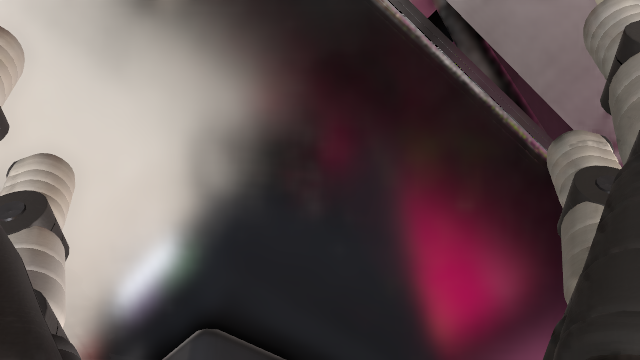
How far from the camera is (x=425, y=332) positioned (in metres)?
0.312

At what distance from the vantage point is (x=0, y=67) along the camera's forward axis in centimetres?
11.1

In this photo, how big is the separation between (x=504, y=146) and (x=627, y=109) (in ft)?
0.459

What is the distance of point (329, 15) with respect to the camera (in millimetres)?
186

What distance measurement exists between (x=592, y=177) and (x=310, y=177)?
0.129 metres

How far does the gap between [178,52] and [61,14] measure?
1.61 inches

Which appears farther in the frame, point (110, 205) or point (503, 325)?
point (503, 325)

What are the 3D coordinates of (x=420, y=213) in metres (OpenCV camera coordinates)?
(0.048, 0.016, 0.250)

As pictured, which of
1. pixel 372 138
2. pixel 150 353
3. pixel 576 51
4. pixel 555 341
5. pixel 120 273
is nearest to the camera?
pixel 555 341

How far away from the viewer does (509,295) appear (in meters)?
0.292

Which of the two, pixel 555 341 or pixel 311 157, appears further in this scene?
pixel 311 157

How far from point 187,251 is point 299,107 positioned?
10.1 centimetres

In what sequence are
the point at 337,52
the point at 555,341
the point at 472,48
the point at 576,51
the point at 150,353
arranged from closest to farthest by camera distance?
the point at 555,341 < the point at 337,52 < the point at 576,51 < the point at 150,353 < the point at 472,48

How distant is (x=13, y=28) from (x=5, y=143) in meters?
0.054

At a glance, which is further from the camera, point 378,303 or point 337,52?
point 378,303

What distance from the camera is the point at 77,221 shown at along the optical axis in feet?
0.803

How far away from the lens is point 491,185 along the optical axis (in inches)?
9.44

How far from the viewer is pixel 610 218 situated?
0.217ft

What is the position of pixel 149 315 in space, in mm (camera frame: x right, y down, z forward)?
(-95, 76, 292)

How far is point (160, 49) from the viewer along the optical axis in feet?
0.629

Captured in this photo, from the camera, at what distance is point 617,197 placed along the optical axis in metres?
0.069

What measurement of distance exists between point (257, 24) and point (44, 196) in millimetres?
96

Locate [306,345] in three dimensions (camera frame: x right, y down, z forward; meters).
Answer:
(-0.008, 0.100, 0.316)
